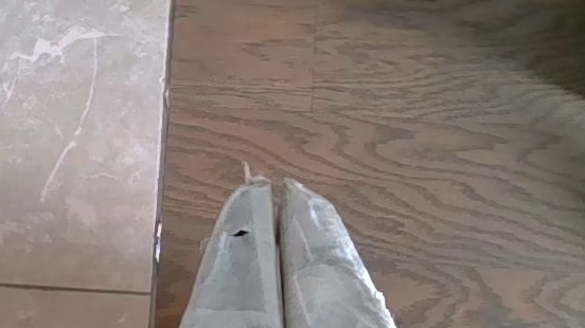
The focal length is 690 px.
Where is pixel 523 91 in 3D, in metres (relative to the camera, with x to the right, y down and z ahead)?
(0.205, -0.063, 0.663)

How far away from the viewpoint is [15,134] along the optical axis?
1.916 ft

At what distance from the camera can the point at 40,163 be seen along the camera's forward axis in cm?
58.3

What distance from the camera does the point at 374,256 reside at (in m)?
0.622

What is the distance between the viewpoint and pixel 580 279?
642mm

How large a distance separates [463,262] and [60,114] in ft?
1.247

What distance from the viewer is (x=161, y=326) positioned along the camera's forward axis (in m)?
0.576

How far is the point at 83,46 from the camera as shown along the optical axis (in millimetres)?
613

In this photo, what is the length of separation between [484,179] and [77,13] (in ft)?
1.294

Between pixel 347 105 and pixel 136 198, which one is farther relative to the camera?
pixel 347 105

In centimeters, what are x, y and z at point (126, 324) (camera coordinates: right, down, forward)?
(-14.2, 13.7, 56.9)

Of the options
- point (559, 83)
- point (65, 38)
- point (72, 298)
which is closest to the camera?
point (72, 298)

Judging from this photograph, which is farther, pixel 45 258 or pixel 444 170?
pixel 444 170

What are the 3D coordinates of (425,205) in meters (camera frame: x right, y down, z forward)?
(0.116, 0.039, 0.634)

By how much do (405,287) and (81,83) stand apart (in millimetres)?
340

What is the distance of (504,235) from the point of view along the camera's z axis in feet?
2.099

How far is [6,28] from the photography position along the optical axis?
0.603m

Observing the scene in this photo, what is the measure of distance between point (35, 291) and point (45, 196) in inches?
3.26

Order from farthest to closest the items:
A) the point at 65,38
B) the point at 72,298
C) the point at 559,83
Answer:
the point at 559,83 → the point at 65,38 → the point at 72,298

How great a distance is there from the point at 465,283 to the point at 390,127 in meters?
0.154

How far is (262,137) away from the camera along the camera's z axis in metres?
0.625

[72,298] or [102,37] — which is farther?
[102,37]

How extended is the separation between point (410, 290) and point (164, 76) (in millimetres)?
290
